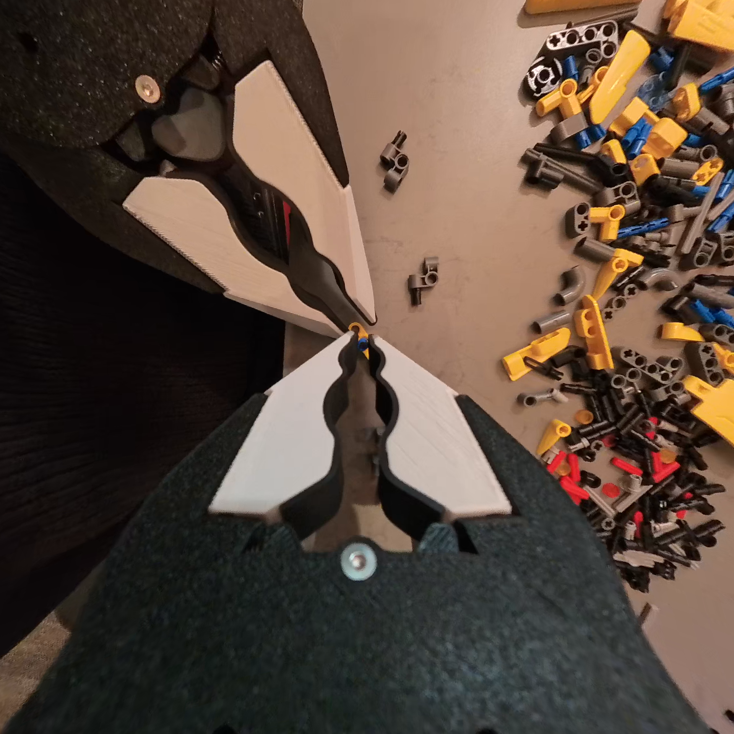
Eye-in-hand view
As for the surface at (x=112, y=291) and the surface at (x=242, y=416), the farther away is the surface at (x=112, y=291).
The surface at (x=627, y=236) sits 16 cm from the camera.
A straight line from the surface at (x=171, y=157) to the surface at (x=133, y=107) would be 2 cm long.
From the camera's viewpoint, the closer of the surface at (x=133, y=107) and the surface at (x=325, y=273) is the surface at (x=133, y=107).
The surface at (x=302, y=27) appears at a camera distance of 9 cm.
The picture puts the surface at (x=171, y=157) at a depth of 11 cm.
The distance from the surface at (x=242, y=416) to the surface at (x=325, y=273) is 11 cm.
